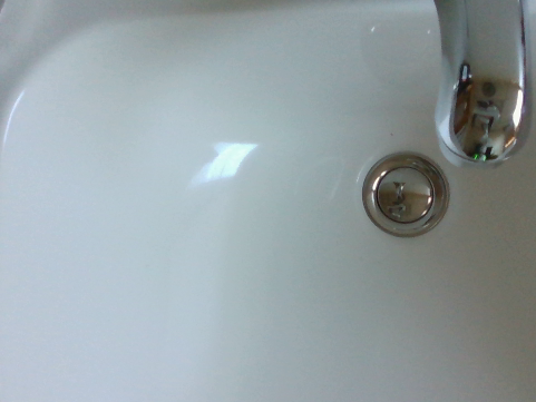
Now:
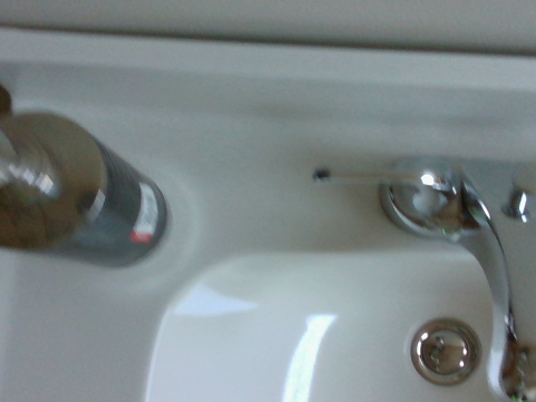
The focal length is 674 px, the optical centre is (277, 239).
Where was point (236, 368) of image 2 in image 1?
[123, 194]
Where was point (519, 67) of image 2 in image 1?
out of view
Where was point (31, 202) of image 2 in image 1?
out of view
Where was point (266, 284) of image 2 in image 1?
[157, 80]
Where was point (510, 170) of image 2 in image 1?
out of view
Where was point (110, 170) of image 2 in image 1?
out of view
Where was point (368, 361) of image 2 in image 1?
[307, 205]
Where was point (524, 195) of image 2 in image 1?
out of view
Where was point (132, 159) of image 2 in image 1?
out of view
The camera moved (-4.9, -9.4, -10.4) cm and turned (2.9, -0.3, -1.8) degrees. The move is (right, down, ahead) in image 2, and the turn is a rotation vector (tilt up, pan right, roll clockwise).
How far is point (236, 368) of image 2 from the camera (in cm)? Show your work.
Same point in image 1: (123, 194)
Lens distortion: small
With the camera's turn undone = (123, 194) rotated by (-2.9, 0.3, 1.8) degrees = (128, 223)
Parallax in y = 223 − 368 = -145 px
Pixels from centre = 223 − 239 = -16 px
Depth = (focal length × move down − pixels from centre × move ahead) / parallax = (674 × (-9.4) − (-16) × (-10.4)) / (-145) = (-6335.6 − 166.4) / (-145) = -6502 / (-145) = 44.8 cm
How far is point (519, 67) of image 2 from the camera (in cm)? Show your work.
Same point in image 1: out of view, so can't triangulate
Depth by eye ≈ 35.3 cm
